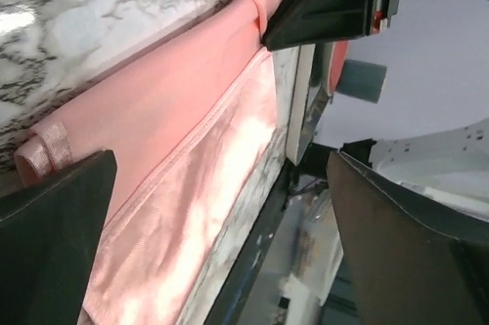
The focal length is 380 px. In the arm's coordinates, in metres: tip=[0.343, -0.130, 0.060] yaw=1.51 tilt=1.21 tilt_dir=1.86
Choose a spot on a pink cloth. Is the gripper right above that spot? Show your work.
Pink cloth: at (185, 116)
Going straight down, the gripper lands at: (127, 135)
Error right in the image ≈ 0.049 m
Error up in the image ≈ -0.019 m (measured parallel to the ground, though from here the point appears above the landing spot)
Image right, in the arm's axes = (cos(yaw), sin(yaw)) = (cos(1.51), sin(1.51)) = (0.061, 0.998)
Image up, in the arm's axes = (-sin(yaw), cos(yaw)) = (-0.998, 0.061)
Move = error right × image right + error up × image up = 0.049 × (0.061, 0.998) + (-0.019) × (-0.998, 0.061) = (0.022, 0.048) m
Goal = tip + move = (0.343, -0.130) + (0.022, 0.048) = (0.365, -0.082) m
Length of the move = √(0.022² + 0.048²) = 0.053 m
Lined up (within 0.02 m)? 0.053 ≥ 0.02, so no
